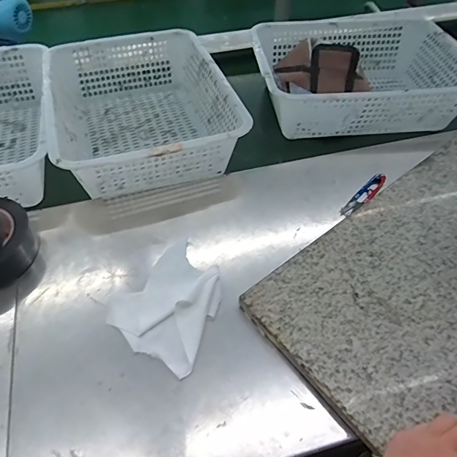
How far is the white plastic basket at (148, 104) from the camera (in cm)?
75.1
